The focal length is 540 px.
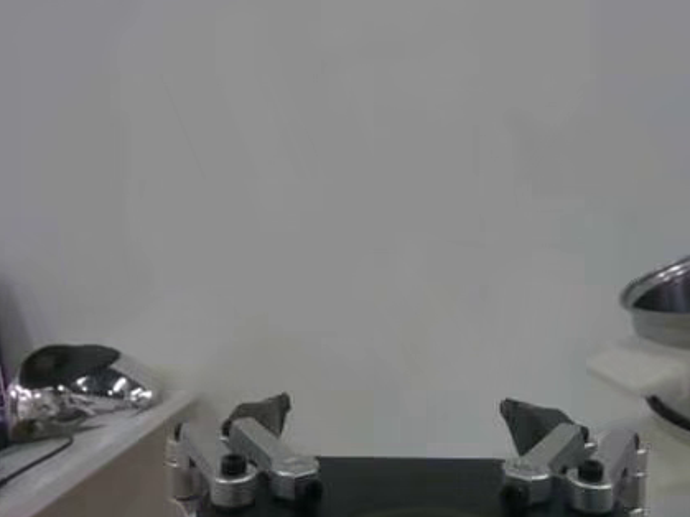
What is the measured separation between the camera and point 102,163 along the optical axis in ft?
2.43

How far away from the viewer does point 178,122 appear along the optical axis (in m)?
0.72

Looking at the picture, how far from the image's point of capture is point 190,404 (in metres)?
0.73

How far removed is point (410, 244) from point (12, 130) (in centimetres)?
56.1

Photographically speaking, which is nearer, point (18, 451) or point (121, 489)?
point (18, 451)

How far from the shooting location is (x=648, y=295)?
0.40m

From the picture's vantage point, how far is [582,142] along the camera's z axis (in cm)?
63.8

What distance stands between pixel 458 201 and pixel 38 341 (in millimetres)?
597

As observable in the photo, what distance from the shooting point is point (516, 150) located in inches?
25.70

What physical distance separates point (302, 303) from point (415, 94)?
0.981ft

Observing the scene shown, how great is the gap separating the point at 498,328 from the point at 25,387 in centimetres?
59.2

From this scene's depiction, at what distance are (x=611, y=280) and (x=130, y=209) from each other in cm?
62.3

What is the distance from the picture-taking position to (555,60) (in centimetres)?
64.0

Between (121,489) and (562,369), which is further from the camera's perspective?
(121,489)

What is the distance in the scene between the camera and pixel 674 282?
419 millimetres

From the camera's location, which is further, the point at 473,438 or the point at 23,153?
the point at 23,153

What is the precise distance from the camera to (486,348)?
0.67 metres

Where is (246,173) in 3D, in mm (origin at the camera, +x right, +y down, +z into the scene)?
(-126, -109, 710)

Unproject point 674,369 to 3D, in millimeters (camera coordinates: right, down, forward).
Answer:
(181, 61, 285)

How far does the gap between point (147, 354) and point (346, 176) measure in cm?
35.8

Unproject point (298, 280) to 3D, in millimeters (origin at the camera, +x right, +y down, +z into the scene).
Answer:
(-59, 29, 704)
